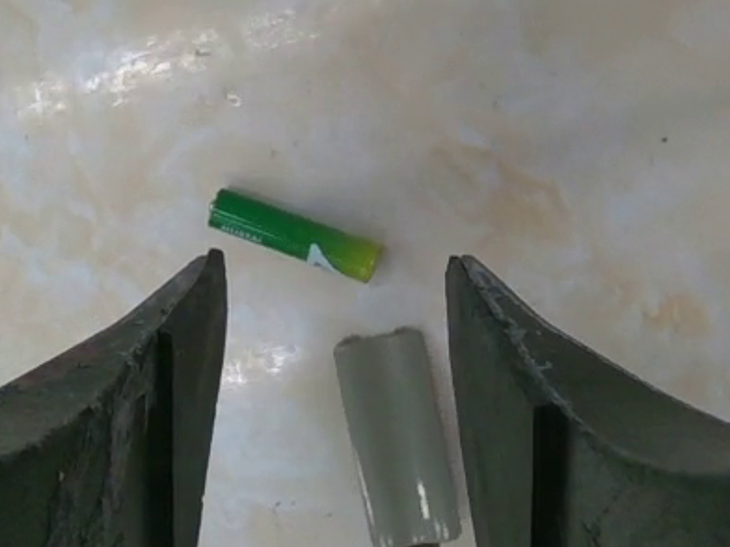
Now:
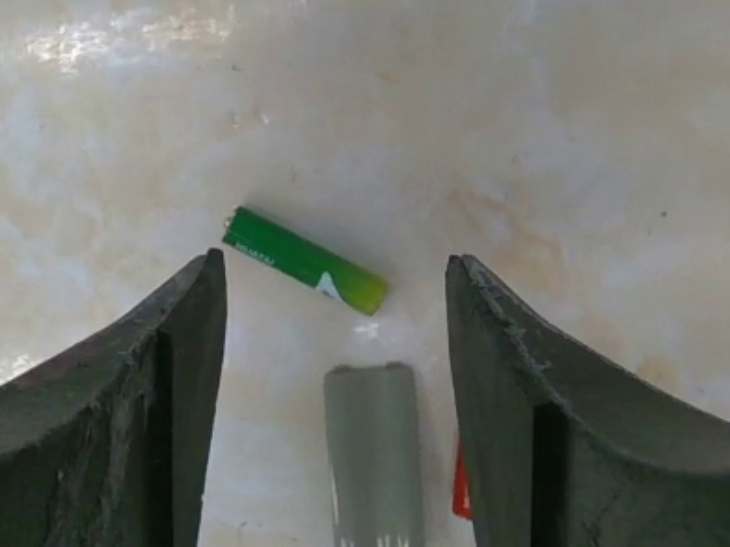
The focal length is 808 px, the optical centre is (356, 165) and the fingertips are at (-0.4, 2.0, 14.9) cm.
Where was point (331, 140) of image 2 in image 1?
[304, 111]
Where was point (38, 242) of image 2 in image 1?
[40, 249]
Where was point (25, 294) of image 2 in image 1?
[36, 301]
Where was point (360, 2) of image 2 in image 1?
out of view
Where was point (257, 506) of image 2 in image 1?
[287, 485]
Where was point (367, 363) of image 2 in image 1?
[375, 331]
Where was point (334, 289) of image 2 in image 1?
[325, 260]
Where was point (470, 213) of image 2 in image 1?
[457, 165]
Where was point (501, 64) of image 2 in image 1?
[465, 9]
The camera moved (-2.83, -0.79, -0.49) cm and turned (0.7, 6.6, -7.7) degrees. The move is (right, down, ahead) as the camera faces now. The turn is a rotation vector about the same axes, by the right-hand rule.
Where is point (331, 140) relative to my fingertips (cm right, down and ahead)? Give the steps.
In image 1: (304, 111)
Lens distortion: small
Without the rotation = (304, 111) rotated by (-0.7, -6.6, 7.7) degrees = (217, 107)
Disparity in x = 217 - 331 = -114 px
Pixels from centre = 217 - 356 = -139 px
Depth = (focal length * move right - pixels from centre * move ahead) / disparity = (808 * (-2.83) - (-139) * (-0.49)) / (-114) = (-2286.64 - 68.11) / (-114) = -2354.75 / (-114) = 20.7 cm
Right of the camera = (x - centre x) * depth / focal length = (331 - 356) * 20.7 / 808 = -0.6 cm
Down from the camera = (y - centre y) * depth / focal length = (140 - 165) * 20.7 / 808 = -0.6 cm
Offset = (right, down, depth) - fingertips = (-0.6, -0.6, 20.7) - (-0.4, 2.0, 14.9) = (-0.2, -2.6, 5.8) cm
Is that point where the fingertips would close? no
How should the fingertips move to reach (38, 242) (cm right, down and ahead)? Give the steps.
In image 1: (40, 249)
Lens distortion: small
Without the rotation = (40, 249) rotated by (-0.7, -6.6, 7.7) degrees = (-83, 212)
Disparity in x = -83 - 38 = -121 px
Pixels from centre = -83 - 356 = -439 px
Depth = (focal length * move right - pixels from centre * move ahead) / disparity = (808 * (-2.83) - (-439) * (-0.49)) / (-121) = (-2286.64 - 215.11) / (-121) = -2501.75 / (-121) = 20.7 cm
Right of the camera = (x - centre x) * depth / focal length = (38 - 356) * 20.7 / 808 = -8.1 cm
Down from the camera = (y - centre y) * depth / focal length = (242 - 165) * 20.7 / 808 = 2.0 cm
Offset = (right, down, depth) - fingertips = (-8.1, 2.0, 20.7) - (-0.4, 2.0, 14.9) = (-7.7, 0.0, 5.8) cm
Is that point where the fingertips would close? no
